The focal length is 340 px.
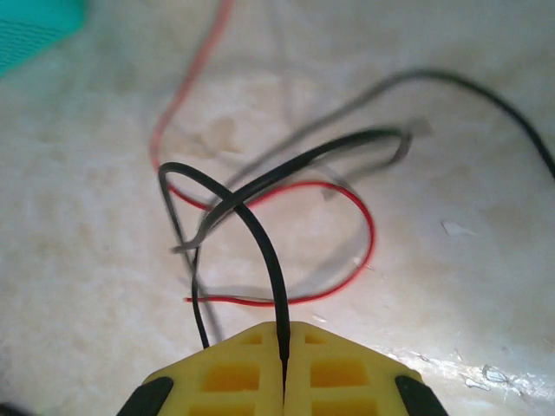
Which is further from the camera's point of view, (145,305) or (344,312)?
(145,305)

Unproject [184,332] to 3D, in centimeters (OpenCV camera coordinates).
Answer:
(-7.2, 9.3, 26.3)

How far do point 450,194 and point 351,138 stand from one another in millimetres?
60

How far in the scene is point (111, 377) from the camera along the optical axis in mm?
312

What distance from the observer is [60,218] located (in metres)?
0.34

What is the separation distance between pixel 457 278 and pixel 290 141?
120 millimetres

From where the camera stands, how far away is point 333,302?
202mm

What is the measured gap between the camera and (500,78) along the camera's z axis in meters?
0.16

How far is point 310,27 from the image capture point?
201 mm

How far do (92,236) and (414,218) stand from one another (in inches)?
11.10

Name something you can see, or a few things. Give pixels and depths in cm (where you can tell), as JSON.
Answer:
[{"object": "black cable", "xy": [270, 261]}, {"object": "red cable", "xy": [372, 229]}, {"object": "table", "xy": [79, 217], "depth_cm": 32.5}]

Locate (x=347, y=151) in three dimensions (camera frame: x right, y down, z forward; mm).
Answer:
(39, -34, 193)

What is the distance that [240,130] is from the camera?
229mm

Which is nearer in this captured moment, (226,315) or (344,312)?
(344,312)

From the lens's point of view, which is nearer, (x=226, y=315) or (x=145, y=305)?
(x=226, y=315)

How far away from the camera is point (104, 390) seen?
1.043 ft

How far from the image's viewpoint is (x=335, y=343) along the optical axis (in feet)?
0.25

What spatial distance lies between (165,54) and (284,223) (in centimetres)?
16.3
